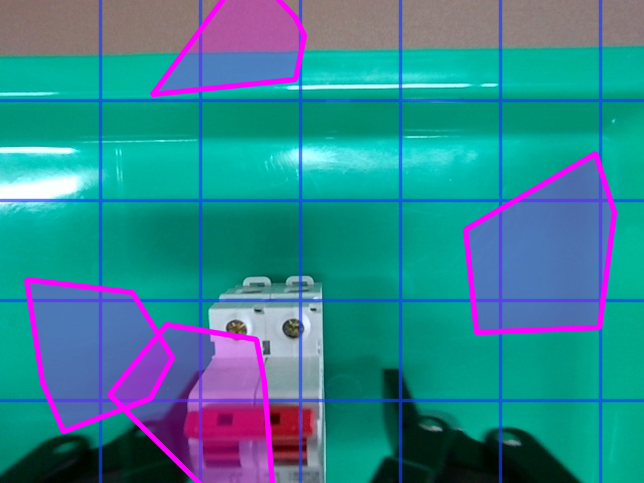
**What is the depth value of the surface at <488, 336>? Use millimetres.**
167

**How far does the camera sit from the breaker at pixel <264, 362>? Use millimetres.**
123

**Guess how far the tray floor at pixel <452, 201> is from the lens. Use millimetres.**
159

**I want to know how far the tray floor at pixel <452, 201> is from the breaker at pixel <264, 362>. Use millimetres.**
97

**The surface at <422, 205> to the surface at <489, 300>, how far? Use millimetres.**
50

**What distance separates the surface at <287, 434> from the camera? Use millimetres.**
100

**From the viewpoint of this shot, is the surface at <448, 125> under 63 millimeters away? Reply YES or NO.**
NO

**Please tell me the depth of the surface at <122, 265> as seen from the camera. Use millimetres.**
163

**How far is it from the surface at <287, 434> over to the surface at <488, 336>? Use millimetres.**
105

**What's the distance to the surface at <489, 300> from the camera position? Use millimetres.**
165

